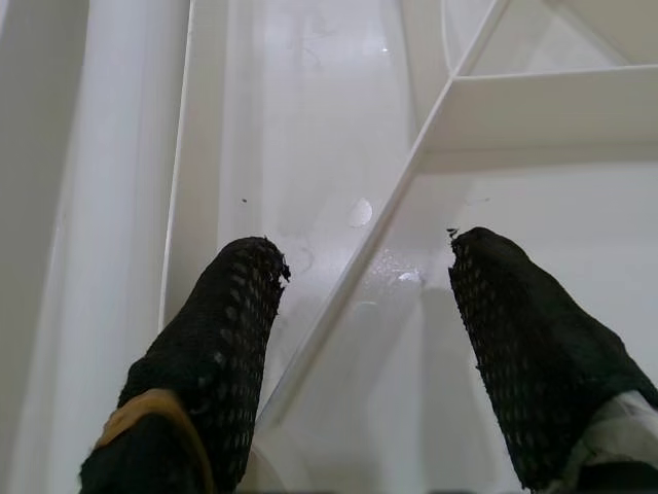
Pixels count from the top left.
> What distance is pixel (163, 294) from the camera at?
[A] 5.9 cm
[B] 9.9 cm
[B] 9.9 cm
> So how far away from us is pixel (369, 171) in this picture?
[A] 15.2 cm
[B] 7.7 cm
[A] 15.2 cm
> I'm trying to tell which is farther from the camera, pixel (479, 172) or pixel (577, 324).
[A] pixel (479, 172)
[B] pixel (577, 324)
[A] pixel (479, 172)
